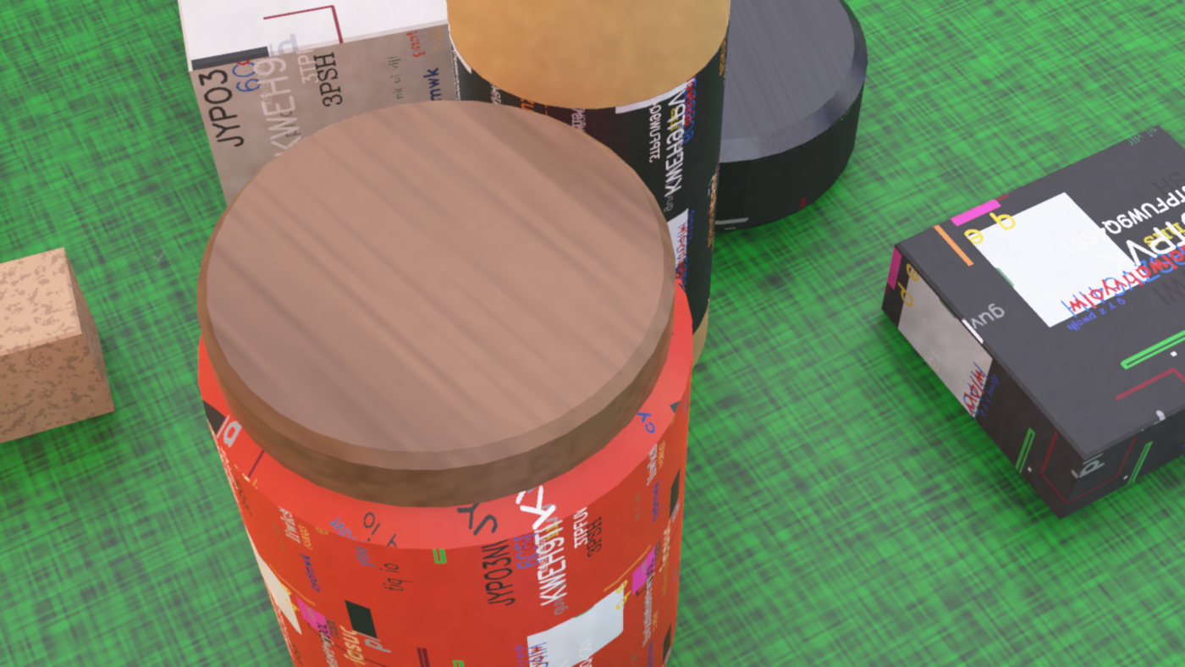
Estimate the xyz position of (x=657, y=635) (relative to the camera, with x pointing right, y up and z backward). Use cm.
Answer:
(1.3, -6.2, -33.4)

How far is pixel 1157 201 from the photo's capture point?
0.410 m

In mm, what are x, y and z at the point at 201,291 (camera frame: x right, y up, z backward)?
(-65, 7, -270)

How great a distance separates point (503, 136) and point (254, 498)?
3.01 inches

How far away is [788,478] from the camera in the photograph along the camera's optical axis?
0.393 m

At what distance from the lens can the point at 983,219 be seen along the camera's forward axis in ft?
1.335

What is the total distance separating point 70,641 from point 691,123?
182mm

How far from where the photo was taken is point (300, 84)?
0.398m

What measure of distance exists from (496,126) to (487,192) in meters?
0.016

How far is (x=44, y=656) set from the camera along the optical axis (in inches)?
14.46

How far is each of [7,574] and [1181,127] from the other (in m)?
0.336

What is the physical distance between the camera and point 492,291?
268 mm

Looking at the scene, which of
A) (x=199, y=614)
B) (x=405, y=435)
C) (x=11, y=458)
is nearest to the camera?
(x=405, y=435)

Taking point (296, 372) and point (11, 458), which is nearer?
point (296, 372)

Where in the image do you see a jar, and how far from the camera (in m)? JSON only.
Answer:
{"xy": [453, 392], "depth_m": 0.255}

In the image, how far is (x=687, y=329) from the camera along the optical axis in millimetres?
287

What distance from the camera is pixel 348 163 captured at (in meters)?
0.286

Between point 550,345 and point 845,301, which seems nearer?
point 550,345
